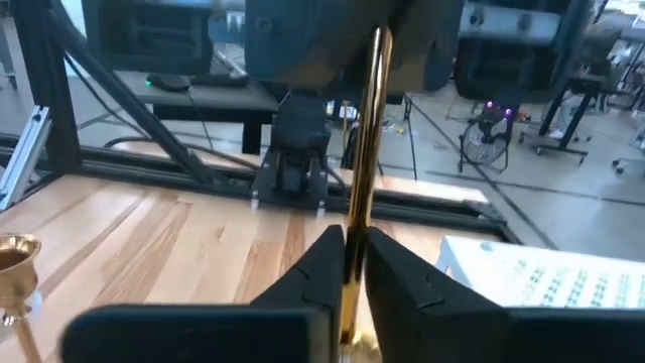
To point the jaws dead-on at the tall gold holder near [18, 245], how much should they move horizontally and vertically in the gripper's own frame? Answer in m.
left by 0.173 m; down by 0.036 m
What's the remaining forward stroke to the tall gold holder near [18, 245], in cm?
5.4 cm
